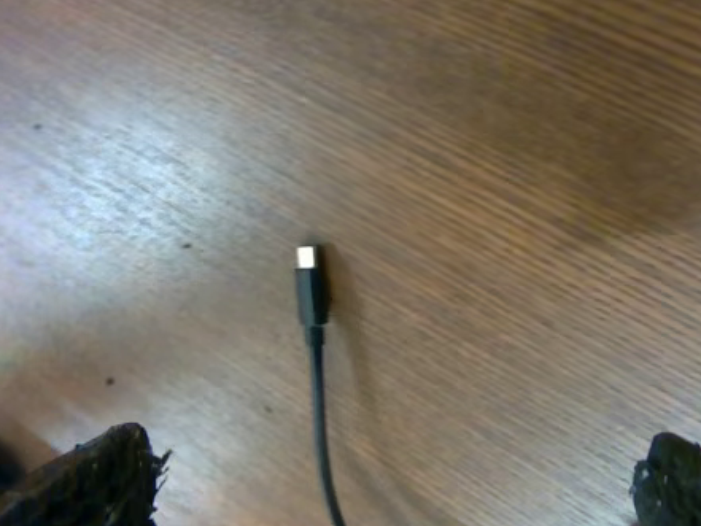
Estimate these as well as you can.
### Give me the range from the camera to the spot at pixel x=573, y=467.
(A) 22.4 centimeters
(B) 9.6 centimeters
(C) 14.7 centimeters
C

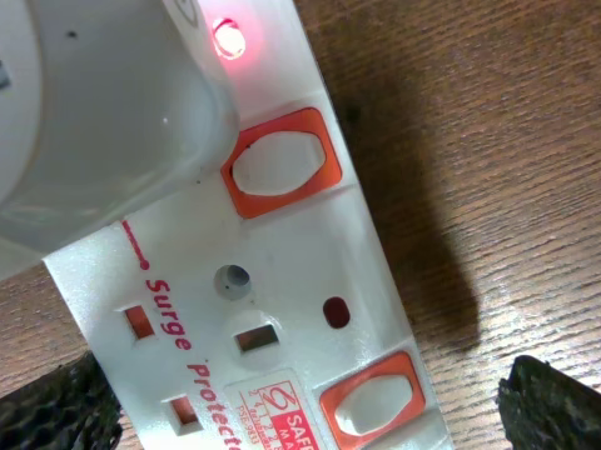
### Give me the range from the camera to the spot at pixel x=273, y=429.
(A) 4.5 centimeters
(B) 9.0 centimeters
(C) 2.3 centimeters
B

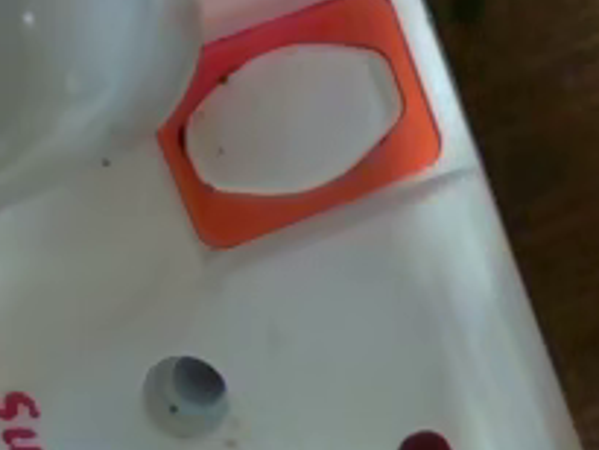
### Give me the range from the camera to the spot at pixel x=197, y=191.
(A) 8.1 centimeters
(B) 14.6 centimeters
A

